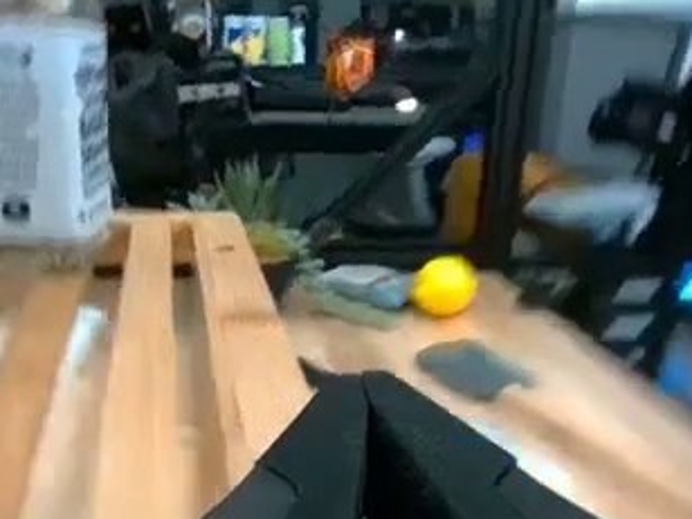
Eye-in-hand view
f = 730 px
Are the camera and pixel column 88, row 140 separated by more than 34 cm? no
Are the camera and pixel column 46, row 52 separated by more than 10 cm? yes
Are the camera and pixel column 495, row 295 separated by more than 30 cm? yes
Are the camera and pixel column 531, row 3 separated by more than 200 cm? no
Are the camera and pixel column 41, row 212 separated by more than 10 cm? yes
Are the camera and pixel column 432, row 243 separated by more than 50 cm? yes
